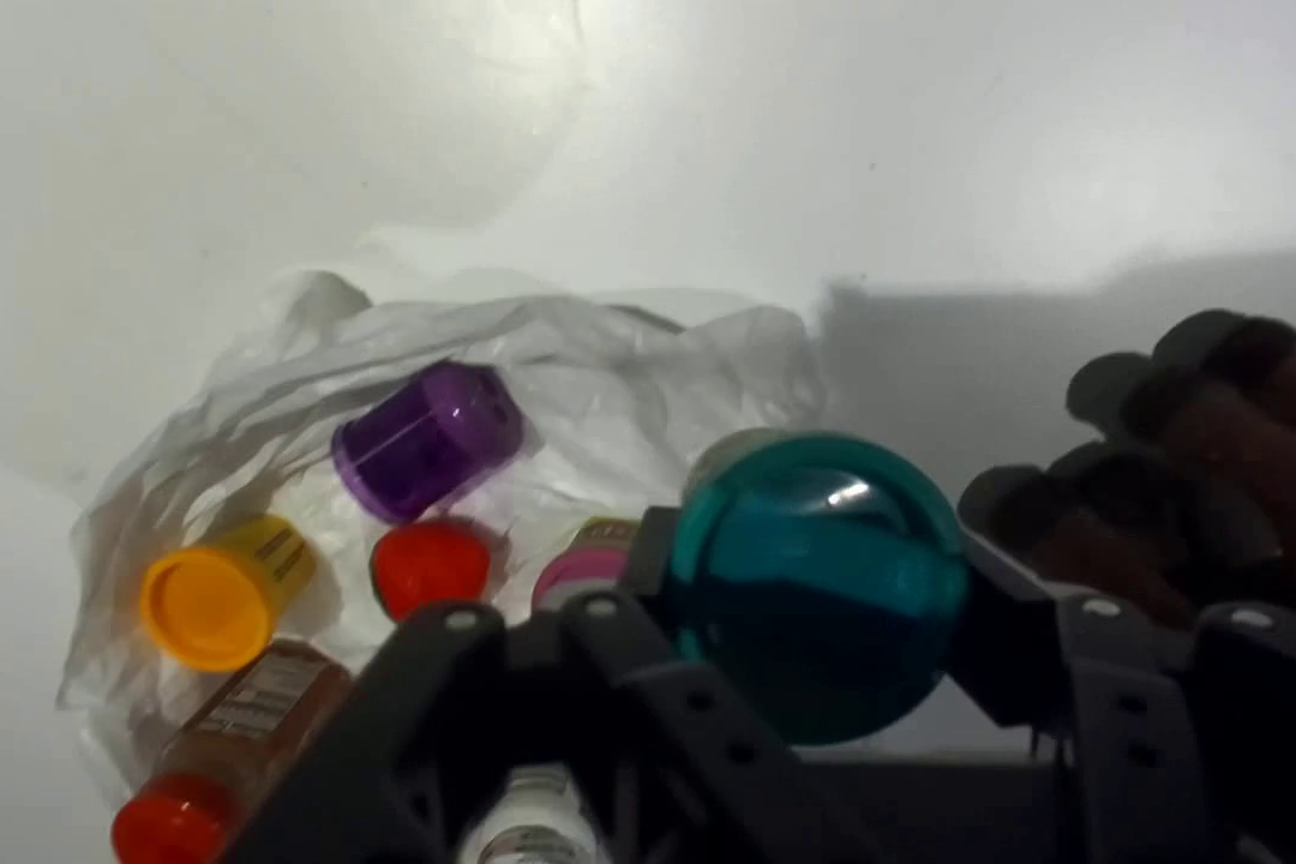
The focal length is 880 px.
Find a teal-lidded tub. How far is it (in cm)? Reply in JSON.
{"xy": [817, 587], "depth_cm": 14.9}
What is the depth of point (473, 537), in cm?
34.7
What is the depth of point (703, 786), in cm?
8.4
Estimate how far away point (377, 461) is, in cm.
31.9
